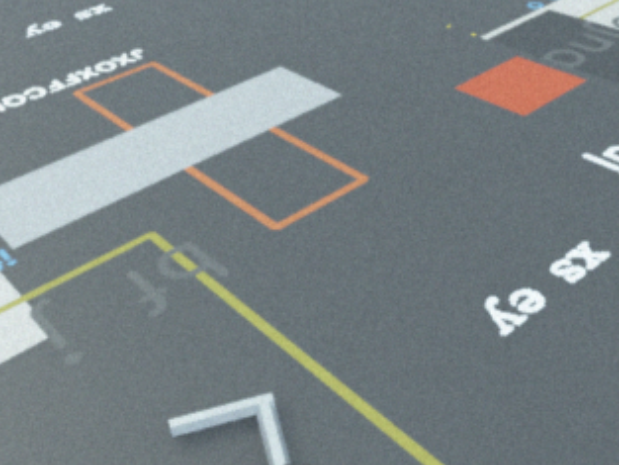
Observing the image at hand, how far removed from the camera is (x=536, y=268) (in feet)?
0.699

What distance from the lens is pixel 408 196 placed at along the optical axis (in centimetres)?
24.8

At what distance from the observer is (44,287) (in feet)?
0.758

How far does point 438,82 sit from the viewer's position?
0.310m

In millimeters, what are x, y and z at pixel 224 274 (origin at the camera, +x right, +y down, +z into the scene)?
(-24, 12, 227)

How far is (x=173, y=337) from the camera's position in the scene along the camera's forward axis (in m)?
0.207

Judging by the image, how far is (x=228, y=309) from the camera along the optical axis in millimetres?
214

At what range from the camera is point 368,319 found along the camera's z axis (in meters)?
0.204

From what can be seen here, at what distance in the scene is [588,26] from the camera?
13.30 inches

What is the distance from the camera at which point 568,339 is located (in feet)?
0.623

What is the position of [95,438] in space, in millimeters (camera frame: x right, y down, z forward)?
(-49, 48, 183)
